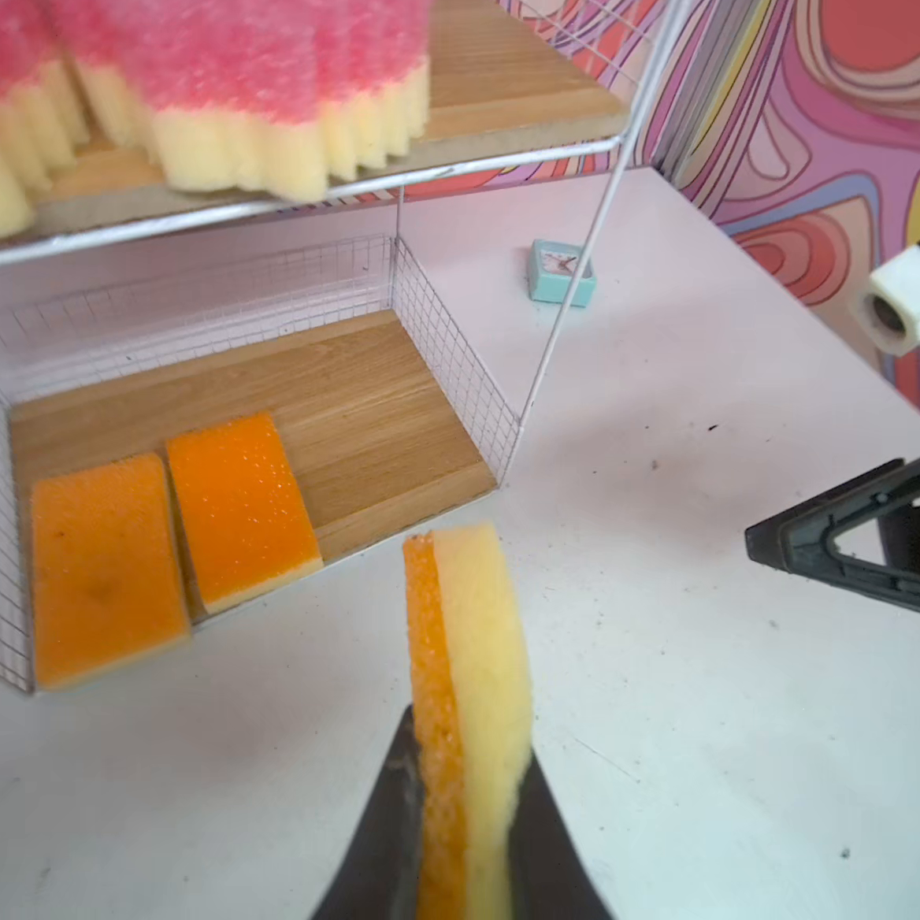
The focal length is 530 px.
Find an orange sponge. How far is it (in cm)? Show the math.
Location: (109, 596)
Opposite edges: (84, 471), (115, 667)
Span in the image = √((115 − 84)² + (667 − 471)²) = 198 px
Actual span ≈ 11.7 cm
Depth = focal length × actual span / span in the image = 530 × 11.7 / 198 = 31.3 cm
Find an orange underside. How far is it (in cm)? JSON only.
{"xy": [435, 711], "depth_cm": 8.5}
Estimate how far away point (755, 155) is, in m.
0.674
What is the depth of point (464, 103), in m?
0.188
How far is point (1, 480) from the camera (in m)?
0.352
